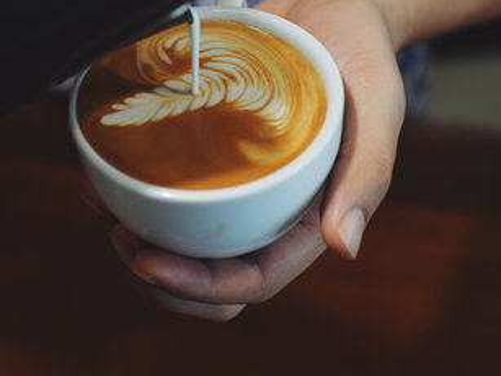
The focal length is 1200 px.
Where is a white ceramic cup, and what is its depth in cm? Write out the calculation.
Position in the image: (226, 205)
Opposite edges: (137, 234), (340, 80)
Size in pixels = sqrt((340 - 137)^2 + (234 - 80)^2) = 255 px
True size: about 9.3 cm
Depth = focal length * true size / size in pixels = 1200 * 9.3 / 255 = 43.8 cm
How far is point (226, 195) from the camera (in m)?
0.425
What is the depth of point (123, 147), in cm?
45.3
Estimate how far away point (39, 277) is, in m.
0.522
